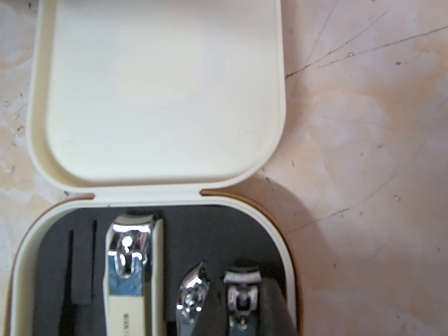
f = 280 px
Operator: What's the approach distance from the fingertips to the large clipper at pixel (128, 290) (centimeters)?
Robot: 1.0
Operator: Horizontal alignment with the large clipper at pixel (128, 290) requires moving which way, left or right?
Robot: left
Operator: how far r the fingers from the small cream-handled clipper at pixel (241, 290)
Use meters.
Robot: 0.009
